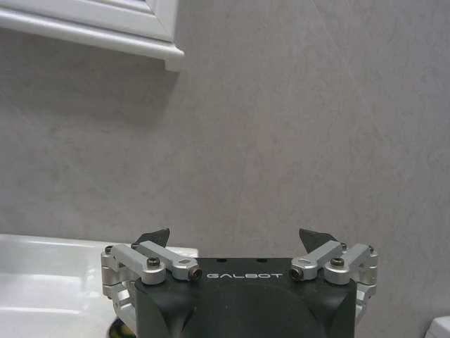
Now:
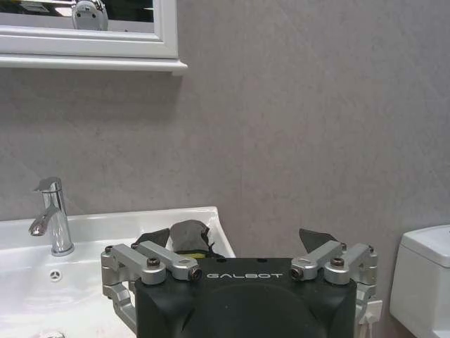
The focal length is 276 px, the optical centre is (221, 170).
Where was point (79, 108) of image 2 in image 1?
[34, 91]
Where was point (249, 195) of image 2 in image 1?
[243, 240]
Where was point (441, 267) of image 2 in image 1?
out of view
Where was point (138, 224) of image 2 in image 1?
[85, 258]
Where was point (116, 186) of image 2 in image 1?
[67, 203]
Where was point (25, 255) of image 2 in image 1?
out of view
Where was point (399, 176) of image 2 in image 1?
[436, 243]
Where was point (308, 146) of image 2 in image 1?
[327, 188]
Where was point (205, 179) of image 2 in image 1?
[189, 211]
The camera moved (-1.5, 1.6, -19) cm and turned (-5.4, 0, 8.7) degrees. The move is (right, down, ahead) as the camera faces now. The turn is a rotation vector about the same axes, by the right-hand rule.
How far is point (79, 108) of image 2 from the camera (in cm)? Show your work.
Match in image 1: (34, 91)
Lens distortion: small
With the camera's turn undone = (34, 91) rotated by (5.4, 0, -8.7) degrees = (17, 93)
Parallax in x = 17 - 79 = -62 px
Pixels from centre = 17 - 221 = -204 px
Depth = (focal length * move right - pixels from centre * move ahead) / parallax = (276 * (-1.5) - (-204) * (-19)) / (-62) = (-414 - 3876) / (-62) = -4290 / (-62) = 69.2 cm
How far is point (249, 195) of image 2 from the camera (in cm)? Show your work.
Match in image 1: (243, 240)
Lens distortion: small
With the camera's turn undone = (243, 240) rotated by (5.4, 0, -8.7) degrees = (251, 209)
Parallax in y = 209 - 195 = 14 px
Pixels from centre = 209 - 170 = 39 px
Depth = (focal length * move down - pixels from centre * move ahead) / parallax = (276 * 1.6 - 39 * (-19)) / 14 = (441.6 - (-741)) / 14 = 1182.6 / 14 = 84.5 cm
